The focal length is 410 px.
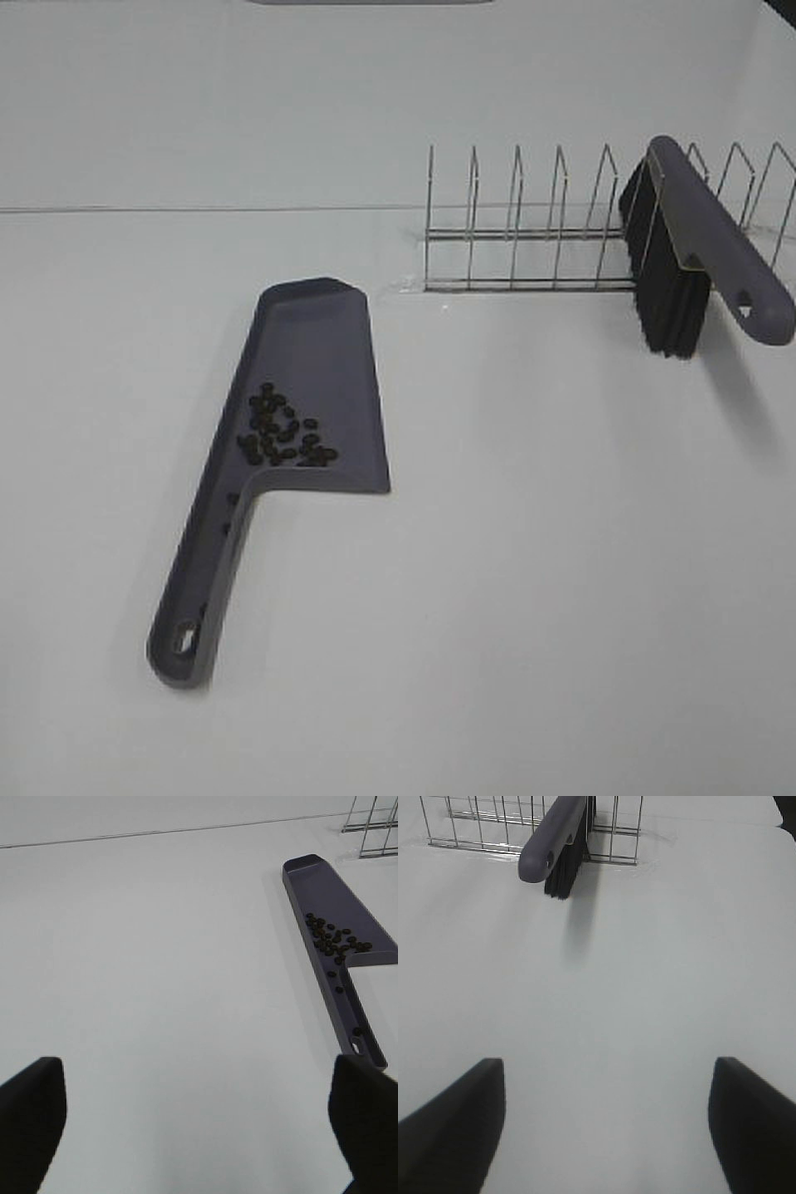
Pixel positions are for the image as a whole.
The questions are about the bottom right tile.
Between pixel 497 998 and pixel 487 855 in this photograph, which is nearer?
pixel 497 998

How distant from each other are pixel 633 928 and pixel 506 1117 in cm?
26.9

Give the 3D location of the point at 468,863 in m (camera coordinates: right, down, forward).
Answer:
(-0.174, -0.180, 0.568)

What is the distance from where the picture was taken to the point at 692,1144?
13.81 inches

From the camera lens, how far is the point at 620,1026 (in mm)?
419

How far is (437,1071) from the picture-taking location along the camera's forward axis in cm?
37.8

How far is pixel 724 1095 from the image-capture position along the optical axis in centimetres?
11.0

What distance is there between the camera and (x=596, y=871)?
0.576 metres

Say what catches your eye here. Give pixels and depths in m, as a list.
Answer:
- brush (560, 836): 0.388 m

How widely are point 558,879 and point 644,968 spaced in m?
0.165

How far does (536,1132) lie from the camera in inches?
13.74

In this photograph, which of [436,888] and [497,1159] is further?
[436,888]

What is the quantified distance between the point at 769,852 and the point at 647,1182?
0.529 meters

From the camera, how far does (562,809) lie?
435 millimetres

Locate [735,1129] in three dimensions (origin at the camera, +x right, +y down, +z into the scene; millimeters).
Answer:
(34, 33, 103)

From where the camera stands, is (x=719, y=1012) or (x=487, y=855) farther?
(x=487, y=855)

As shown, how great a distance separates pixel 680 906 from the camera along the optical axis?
21.32 inches

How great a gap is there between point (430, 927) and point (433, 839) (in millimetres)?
182
